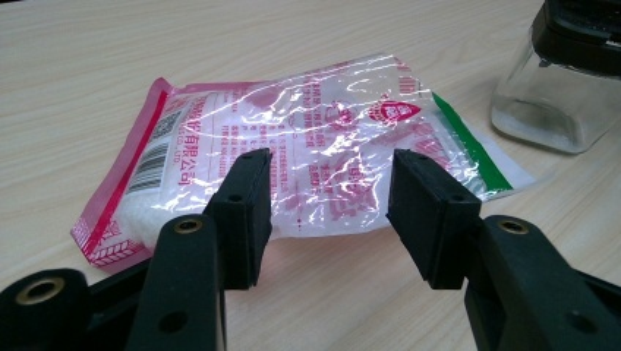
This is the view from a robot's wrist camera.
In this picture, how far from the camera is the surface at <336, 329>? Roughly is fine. About 0.15 m.
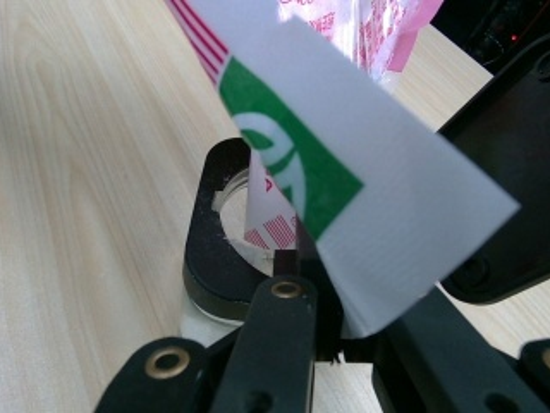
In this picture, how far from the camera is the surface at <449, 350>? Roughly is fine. About 0.06 m.
